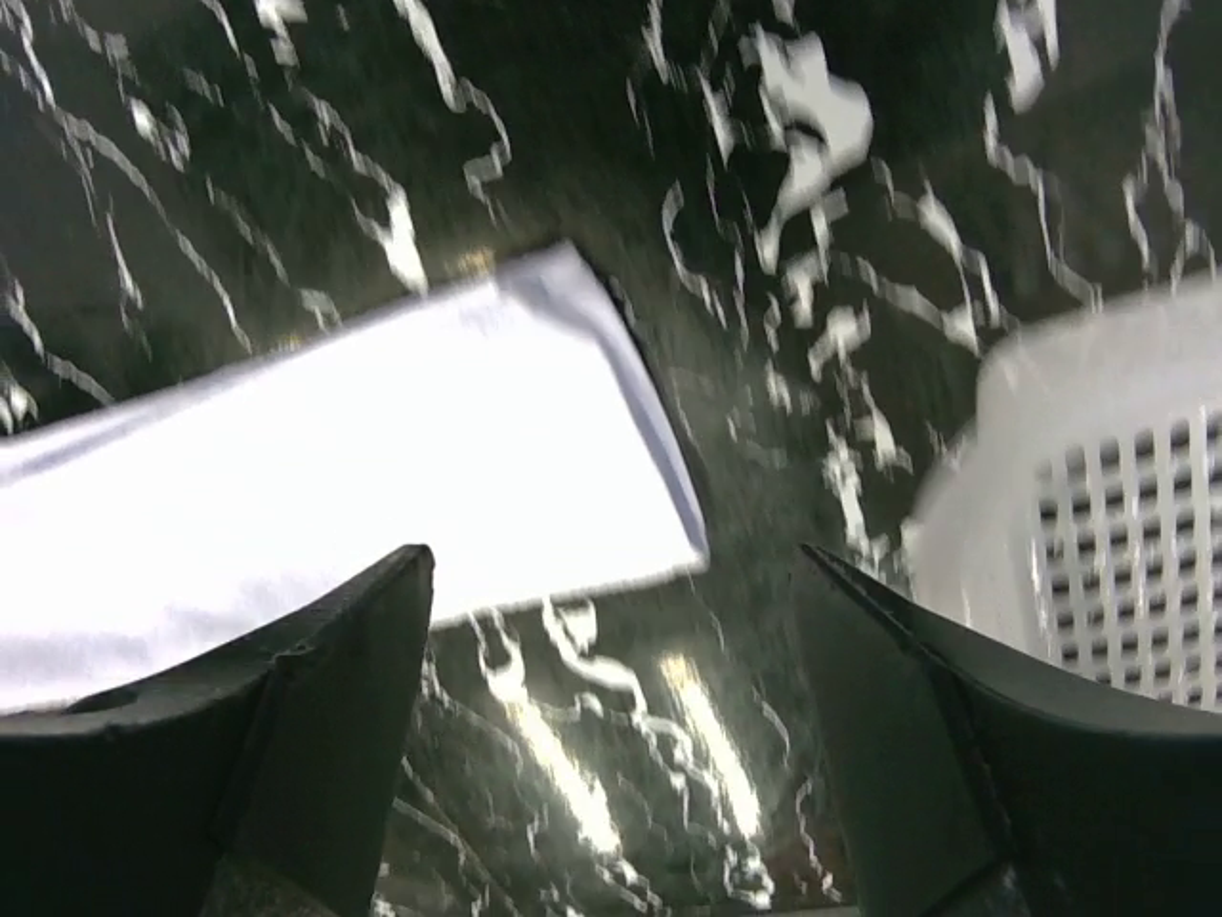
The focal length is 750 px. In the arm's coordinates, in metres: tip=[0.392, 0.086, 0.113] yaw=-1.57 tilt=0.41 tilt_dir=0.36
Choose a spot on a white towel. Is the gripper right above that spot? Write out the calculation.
White towel: pixel (478, 421)
Where the gripper would land: (662, 377)
Gap right in the picture ~ -0.062 m
Gap up in the picture ~ -0.018 m
Picture right, in the arm's axes = (cos(yaw), sin(yaw)) = (cos(-1.57), sin(-1.57)) = (0.001, -1.000)
Picture up, in the arm's axes = (-sin(yaw), cos(yaw)) = (1.000, 0.001)
Move = gap right * picture right + gap up * picture up = -0.062 * (0.001, -1.000) + (-0.018) * (1.000, 0.001) = (-0.018, 0.062) m
New position = tip + move = (0.392, 0.086) + (-0.018, 0.062) = (0.374, 0.148) m
Length of the move = sqrt((-0.018)**2 + 0.062**2) = 0.065 m
Lined up (within 0.02 m)? 0.065 >= 0.02, so no
